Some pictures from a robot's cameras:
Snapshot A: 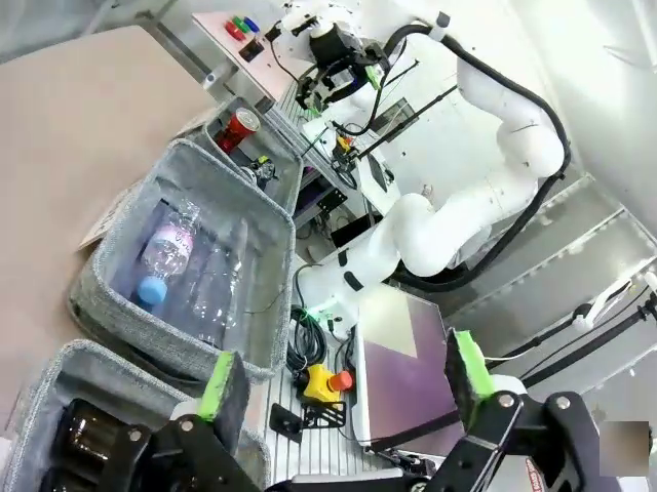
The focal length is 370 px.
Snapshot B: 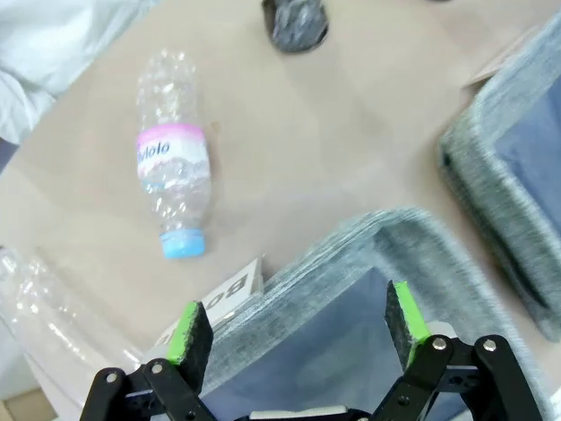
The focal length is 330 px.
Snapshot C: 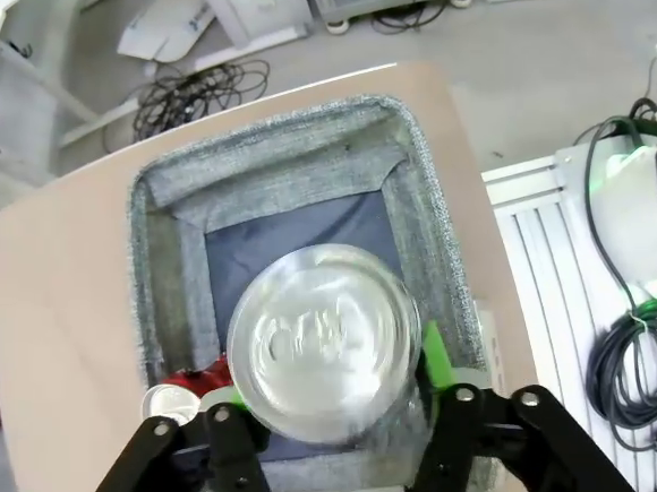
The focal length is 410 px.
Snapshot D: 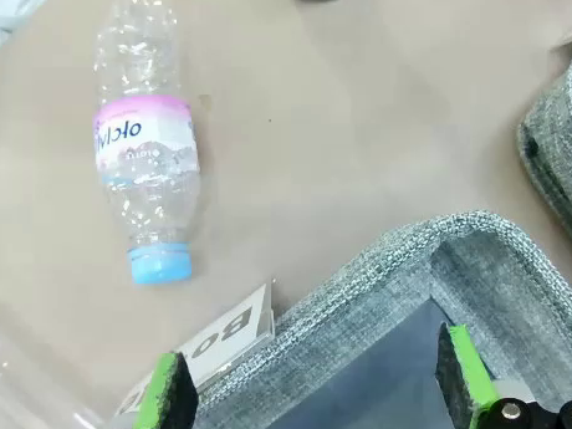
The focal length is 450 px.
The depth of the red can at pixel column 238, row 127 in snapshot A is 0.6 m.
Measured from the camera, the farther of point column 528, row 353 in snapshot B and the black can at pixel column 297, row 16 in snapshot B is the black can at pixel column 297, row 16 in snapshot B.
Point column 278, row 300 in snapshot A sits 0.5 m from the camera.
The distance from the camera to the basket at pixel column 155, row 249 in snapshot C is 0.3 m.
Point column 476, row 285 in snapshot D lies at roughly 0.2 m from the camera.
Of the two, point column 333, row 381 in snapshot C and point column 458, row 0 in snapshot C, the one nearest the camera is point column 333, row 381 in snapshot C.
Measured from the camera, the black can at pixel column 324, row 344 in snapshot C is 0.1 m away.
